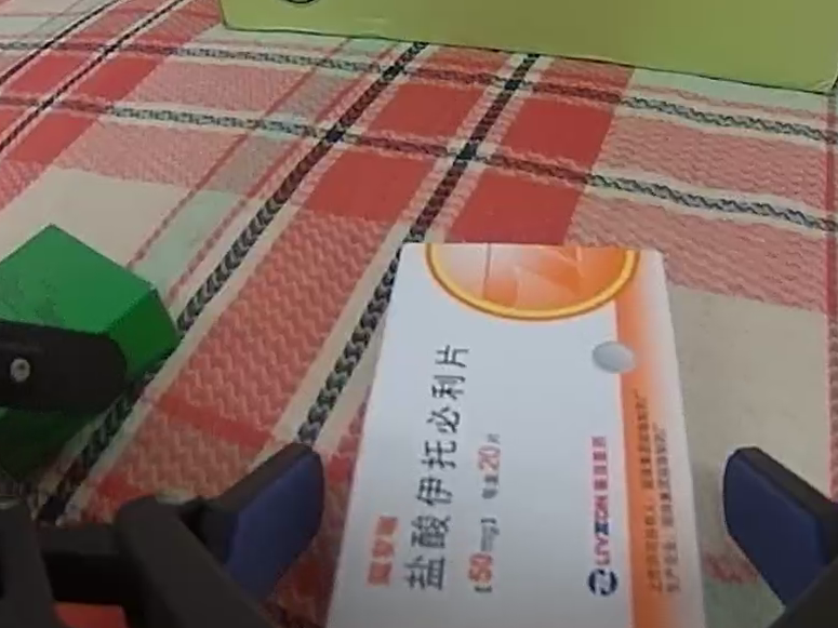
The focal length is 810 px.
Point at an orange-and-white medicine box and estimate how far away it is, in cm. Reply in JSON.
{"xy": [520, 530], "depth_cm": 12.5}
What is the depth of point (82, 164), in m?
0.273
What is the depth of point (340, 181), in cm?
25.6
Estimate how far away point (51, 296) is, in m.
0.185
